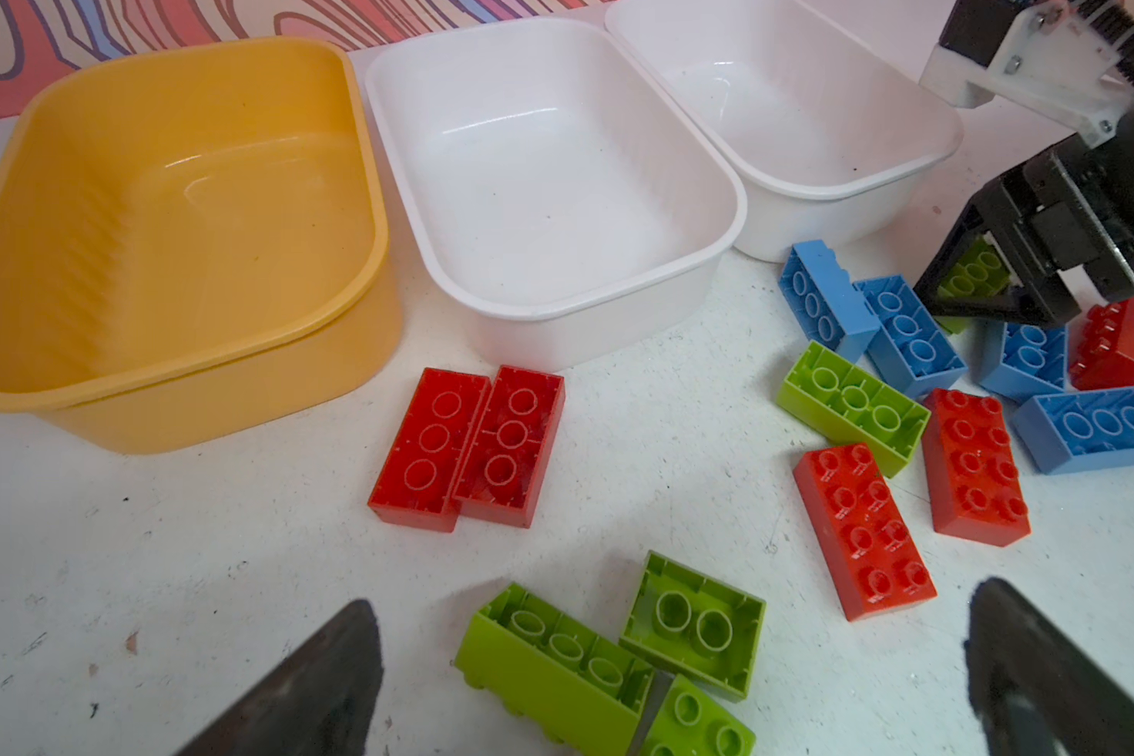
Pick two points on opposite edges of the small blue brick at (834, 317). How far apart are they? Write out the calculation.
Real size ≈ 7.0 cm
Edges: (792, 252), (859, 354)
Size in pixels = sqrt((859 - 792)^2 + (354 - 252)^2) = 122 px
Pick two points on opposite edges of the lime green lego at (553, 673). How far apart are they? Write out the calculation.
Real size ≈ 6.3 cm
Edges: (469, 622), (639, 725)
Size in pixels = sqrt((639 - 469)^2 + (725 - 622)^2) = 199 px
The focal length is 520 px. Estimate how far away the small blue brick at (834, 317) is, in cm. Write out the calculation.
Distance from the camera = focal length * real size / size in pixels = 520 * 7.0 / 122 = 29.8 cm
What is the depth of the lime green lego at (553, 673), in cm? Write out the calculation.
Distance from the camera = focal length * real size / size in pixels = 520 * 6.3 / 199 = 16.5 cm
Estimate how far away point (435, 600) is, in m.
0.212
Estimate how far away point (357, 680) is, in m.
0.084
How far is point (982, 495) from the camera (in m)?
0.228
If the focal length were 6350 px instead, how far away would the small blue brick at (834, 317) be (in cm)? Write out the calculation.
Distance from the camera = focal length * real size / size in pixels = 6350 * 7.0 / 122 = 364.3 cm
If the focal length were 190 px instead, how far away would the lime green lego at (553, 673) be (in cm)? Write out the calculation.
Distance from the camera = focal length * real size / size in pixels = 190 * 6.3 / 199 = 6.0 cm
